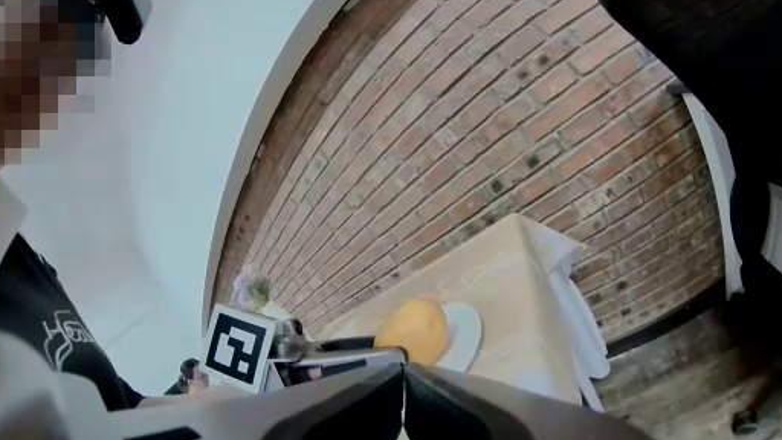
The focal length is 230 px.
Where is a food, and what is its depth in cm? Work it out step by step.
Pixel: (419, 326)
Opposite edges: (389, 317), (446, 341)
Span in pixels = sqrt((446 - 389)^2 + (341 - 317)^2) = 62 px
Physical span ≈ 6.3 cm
Distance from the camera = focal length * physical span / span in pixels = 230 * 6.3 / 62 = 23.4 cm
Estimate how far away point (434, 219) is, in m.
0.683
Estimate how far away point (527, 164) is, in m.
0.519
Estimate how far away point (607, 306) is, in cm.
60.0
